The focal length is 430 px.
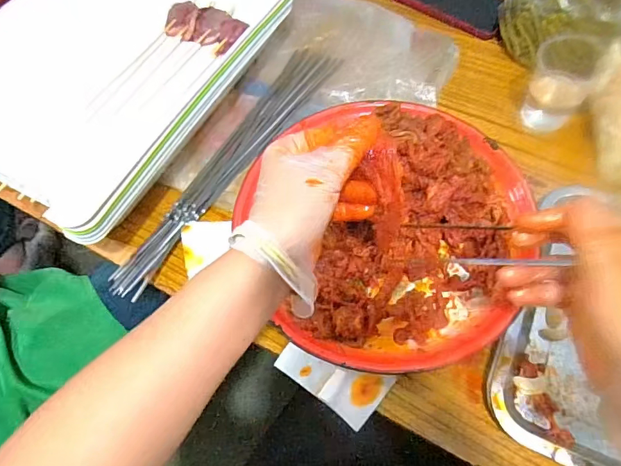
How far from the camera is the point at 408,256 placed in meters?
0.41

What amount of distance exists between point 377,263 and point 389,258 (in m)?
0.01

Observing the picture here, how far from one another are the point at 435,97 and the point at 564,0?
162mm

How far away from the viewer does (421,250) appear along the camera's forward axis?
408 mm

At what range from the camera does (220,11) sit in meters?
0.54

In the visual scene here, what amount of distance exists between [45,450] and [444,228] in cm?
34.9

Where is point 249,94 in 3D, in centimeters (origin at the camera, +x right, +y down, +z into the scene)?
(-7.8, -17.8, 55.3)

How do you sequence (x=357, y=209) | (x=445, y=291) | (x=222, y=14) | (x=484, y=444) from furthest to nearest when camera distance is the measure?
1. (x=222, y=14)
2. (x=445, y=291)
3. (x=484, y=444)
4. (x=357, y=209)

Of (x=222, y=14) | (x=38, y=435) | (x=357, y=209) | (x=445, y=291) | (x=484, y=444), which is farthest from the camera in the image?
(x=222, y=14)

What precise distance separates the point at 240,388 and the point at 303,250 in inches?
29.37

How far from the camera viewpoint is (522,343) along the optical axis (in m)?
0.38

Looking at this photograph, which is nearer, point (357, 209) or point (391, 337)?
point (357, 209)

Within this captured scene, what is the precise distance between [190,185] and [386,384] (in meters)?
0.29

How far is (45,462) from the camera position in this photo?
0.22 metres

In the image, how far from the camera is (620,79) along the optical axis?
429 millimetres

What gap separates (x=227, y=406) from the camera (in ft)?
2.97

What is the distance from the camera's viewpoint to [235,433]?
89.7 centimetres

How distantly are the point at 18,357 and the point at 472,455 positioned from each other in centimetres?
52.3

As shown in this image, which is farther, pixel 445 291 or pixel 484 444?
pixel 445 291

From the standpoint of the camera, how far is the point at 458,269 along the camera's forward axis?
1.373ft

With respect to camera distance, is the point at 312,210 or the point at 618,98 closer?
the point at 312,210

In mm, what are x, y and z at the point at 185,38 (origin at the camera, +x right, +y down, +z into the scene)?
(-157, -244, 542)

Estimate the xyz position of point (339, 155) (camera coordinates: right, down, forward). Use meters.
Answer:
(0.018, -0.049, 0.270)
